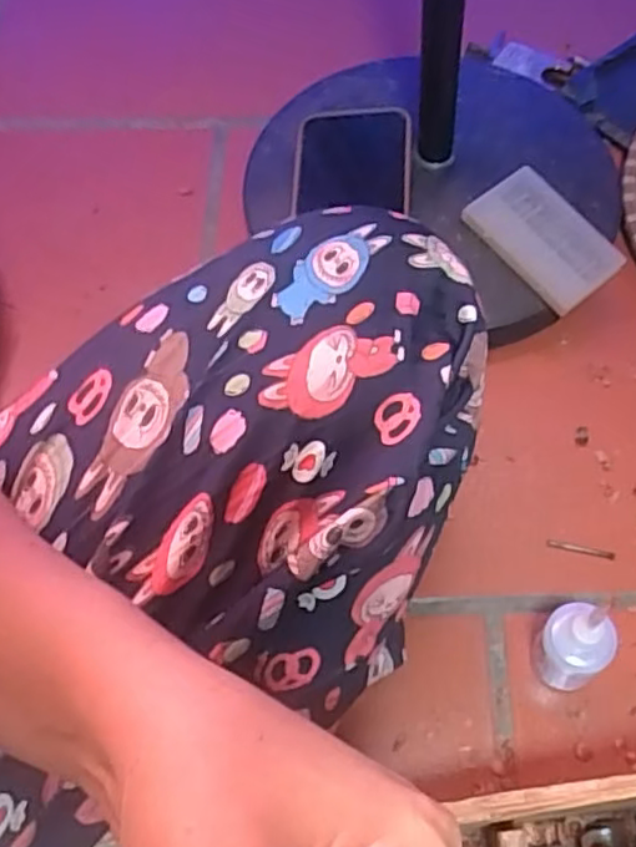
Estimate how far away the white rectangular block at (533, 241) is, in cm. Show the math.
Endpoints: (490, 188), (595, 291)
Real size ~ 9.8 cm
Size in the image = sqrt((595 - 490)**2 + (291 - 188)**2) = 147 px
Focal length ~ 790 px
Distance = focal length * real size / size in the image = 790 * 9.8 / 147 = 52.7 cm
